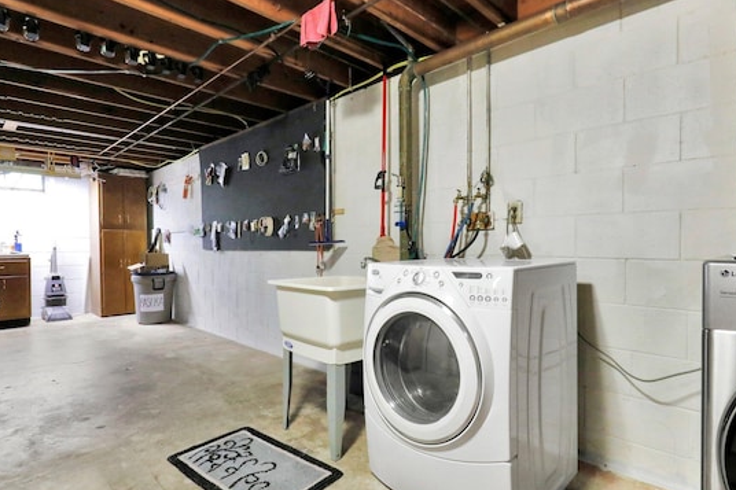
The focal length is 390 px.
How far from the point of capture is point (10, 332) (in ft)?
15.5

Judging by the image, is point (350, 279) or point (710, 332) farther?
point (350, 279)

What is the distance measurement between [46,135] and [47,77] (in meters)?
1.81

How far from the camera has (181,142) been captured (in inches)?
188

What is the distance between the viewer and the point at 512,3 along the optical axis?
2086 millimetres

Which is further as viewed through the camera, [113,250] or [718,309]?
[113,250]

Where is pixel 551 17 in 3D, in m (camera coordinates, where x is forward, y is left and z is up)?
(1.79, -0.85, 1.05)

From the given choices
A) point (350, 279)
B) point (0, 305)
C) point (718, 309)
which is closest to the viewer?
point (718, 309)

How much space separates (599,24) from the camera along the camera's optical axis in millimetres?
1768

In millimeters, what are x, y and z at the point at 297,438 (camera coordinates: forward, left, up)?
(2067, 369, -1021)

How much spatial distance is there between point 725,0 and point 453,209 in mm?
1408

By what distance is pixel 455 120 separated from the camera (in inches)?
90.9

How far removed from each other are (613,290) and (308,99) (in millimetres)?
2667

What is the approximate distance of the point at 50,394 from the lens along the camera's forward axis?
8.92 feet

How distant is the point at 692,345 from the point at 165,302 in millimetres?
5479

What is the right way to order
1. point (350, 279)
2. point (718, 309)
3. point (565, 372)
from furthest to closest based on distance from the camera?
point (350, 279) → point (565, 372) → point (718, 309)

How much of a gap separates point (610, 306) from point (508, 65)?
1.33 metres

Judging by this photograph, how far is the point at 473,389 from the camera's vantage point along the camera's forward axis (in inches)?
49.2

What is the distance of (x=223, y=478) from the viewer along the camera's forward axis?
1710 mm

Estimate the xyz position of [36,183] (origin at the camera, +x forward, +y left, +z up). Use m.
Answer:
(5.82, 4.78, 0.89)

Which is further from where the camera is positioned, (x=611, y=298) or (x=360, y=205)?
(x=360, y=205)

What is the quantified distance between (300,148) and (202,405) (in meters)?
2.09

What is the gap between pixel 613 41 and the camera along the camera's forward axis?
1730 millimetres
